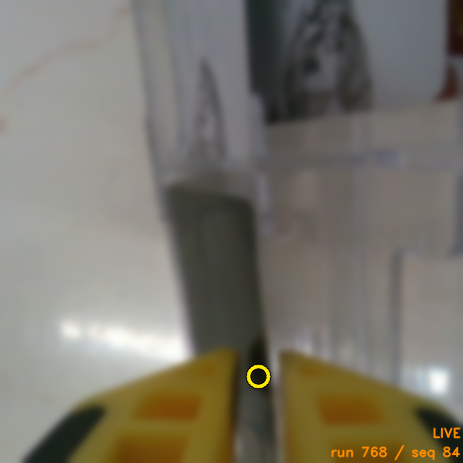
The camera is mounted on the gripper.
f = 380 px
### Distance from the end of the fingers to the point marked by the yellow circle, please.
I estimate 0.4 cm.

